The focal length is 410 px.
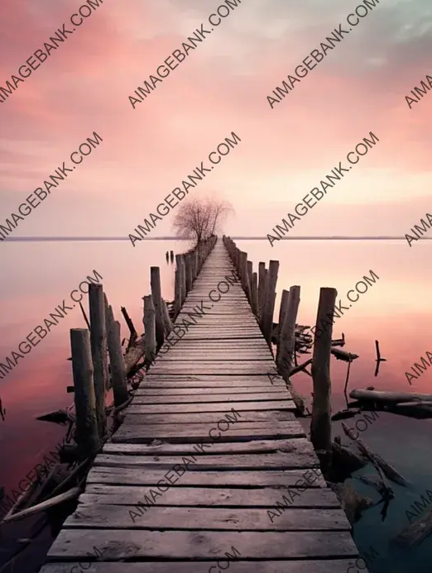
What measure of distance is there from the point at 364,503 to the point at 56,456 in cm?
500

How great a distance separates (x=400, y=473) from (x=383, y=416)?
2170 mm

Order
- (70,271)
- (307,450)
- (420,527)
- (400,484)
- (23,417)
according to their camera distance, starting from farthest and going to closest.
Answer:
(70,271) > (23,417) > (400,484) > (420,527) > (307,450)

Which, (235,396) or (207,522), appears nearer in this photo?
(207,522)

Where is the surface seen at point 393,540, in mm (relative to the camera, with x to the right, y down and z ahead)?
(2125, 3042, 4853)

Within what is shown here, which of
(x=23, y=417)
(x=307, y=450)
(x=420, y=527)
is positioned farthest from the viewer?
(x=23, y=417)

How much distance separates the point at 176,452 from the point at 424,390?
8.45 meters

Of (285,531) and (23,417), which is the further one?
(23,417)

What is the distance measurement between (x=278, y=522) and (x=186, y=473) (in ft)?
3.27

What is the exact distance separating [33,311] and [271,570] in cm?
2353

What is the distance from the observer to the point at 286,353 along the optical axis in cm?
751

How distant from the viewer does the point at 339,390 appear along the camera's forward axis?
10087 millimetres

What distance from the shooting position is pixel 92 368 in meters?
5.08

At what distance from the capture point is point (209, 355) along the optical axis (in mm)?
7283

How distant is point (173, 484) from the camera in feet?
11.5

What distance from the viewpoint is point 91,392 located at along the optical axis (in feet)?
16.5

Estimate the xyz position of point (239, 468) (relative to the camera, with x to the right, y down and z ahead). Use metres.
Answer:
(0.22, 1.66, 3.73)

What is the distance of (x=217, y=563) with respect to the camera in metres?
2.63

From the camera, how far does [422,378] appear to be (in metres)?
11.1

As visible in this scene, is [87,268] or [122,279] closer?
[122,279]

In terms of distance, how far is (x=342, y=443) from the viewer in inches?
282

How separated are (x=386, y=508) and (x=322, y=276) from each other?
118ft

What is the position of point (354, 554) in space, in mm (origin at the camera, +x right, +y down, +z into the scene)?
(919, 1777, 2694)
